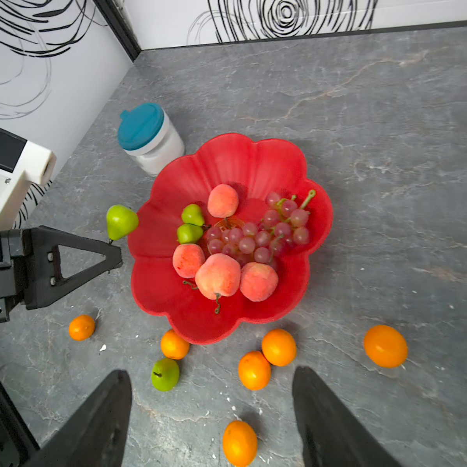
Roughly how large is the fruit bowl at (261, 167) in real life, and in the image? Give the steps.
True span ≈ 24.2 cm
Opposite edges: (186, 339), (267, 140)
Apparent span = sqrt((267 - 186)^2 + (339 - 140)^2) = 215 px
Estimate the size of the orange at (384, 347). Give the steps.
True span ≈ 3.1 cm
Opposite edges: (372, 360), (399, 333)
Apparent span = sqrt((399 - 372)^2 + (360 - 333)^2) = 38 px
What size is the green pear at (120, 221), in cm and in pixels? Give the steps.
True span ≈ 3.0 cm
Opposite edges: (107, 223), (138, 219)
Apparent span = sqrt((138 - 107)^2 + (223 - 219)^2) = 31 px
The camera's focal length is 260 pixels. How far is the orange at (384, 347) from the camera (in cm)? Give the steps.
Depth = focal length * true span / apparent span = 260 * 3.1 / 38 = 21.2 cm
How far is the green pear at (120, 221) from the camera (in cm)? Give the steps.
Depth = focal length * true span / apparent span = 260 * 3.0 / 31 = 25.2 cm
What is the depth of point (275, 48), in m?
0.48
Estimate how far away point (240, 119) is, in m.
0.44
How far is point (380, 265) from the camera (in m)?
0.27
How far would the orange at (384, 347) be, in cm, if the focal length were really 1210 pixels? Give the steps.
Depth = focal length * true span / apparent span = 1210 * 3.1 / 38 = 98.7 cm
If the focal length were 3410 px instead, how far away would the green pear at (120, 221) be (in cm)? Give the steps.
Depth = focal length * true span / apparent span = 3410 * 3.0 / 31 = 330.0 cm
